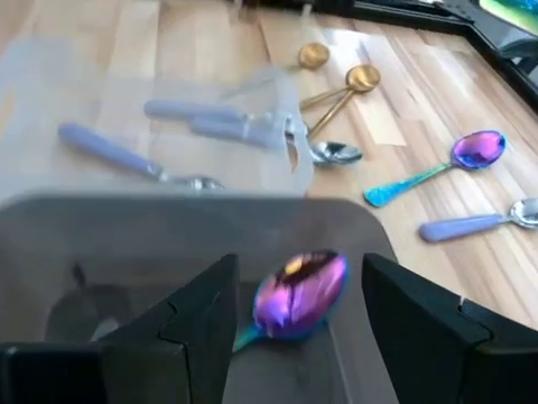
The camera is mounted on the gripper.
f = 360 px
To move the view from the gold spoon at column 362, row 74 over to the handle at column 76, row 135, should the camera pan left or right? left
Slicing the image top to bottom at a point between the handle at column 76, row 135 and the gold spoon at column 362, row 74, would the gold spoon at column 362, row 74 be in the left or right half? right
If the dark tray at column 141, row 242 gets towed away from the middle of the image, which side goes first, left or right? left
